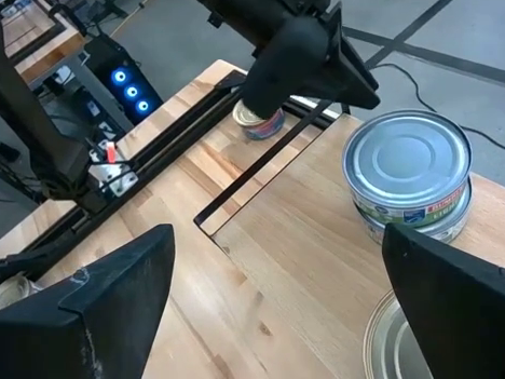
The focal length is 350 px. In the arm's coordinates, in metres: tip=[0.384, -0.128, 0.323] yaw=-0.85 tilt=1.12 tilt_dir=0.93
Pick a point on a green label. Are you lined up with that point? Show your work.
Green label: at (438, 211)
Where the gripper would land if it went straight down: (373, 376)
Offset right in the image ≈ 0.068 m
Offset up in the image ≈ 0.084 m
Image right, in the arm's axes = (cos(yaw), sin(yaw)) = (cos(-0.85), sin(-0.85)) = (0.660, -0.751)
Image up, in the arm's axes = (-sin(yaw), cos(yaw)) = (0.751, 0.660)
Move = offset right × image right + offset up × image up = 0.068 × (0.660, -0.751) + 0.084 × (0.751, 0.660) = (0.108, 0.004) m
Target = tip + move = (0.384, -0.128) + (0.108, 0.004) = (0.492, -0.124) m
Length of the move = √(0.108² + 0.004²) = 0.108 m
Lined up (within 0.02 m)? 0.108 ≥ 0.02, so no
